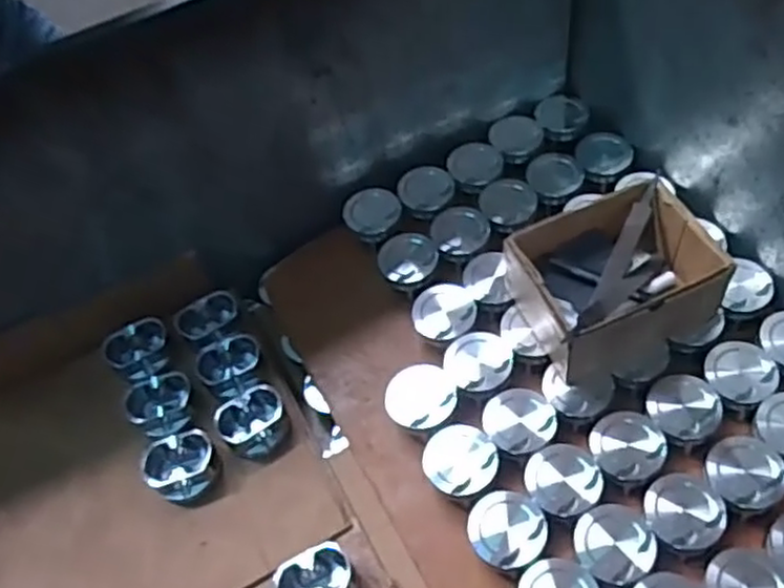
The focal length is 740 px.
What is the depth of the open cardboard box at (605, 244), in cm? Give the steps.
Endpoints: (531, 327), (702, 225)
Real size ≈ 22.2 cm
Size in pixels = sqrt((702 - 531)^2 + (327 - 225)^2) = 199 px
Depth = focal length * real size / size in pixels = 740 * 22.2 / 199 = 82.6 cm
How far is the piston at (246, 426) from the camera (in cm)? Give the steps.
Endpoints: (217, 435), (281, 396)
Real size ≈ 8.7 cm
Size in pixels = sqrt((281 - 217)^2 + (435 - 396)^2) = 75 px
Depth = focal length * real size / size in pixels = 740 * 8.7 / 75 = 85.8 cm
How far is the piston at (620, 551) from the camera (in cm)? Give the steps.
Endpoints: (573, 545), (658, 545)
Real size ≈ 8.3 cm
Size in pixels = 658 - 573 = 85 px
Depth = focal length * real size / size in pixels = 740 * 8.3 / 85 = 72.3 cm
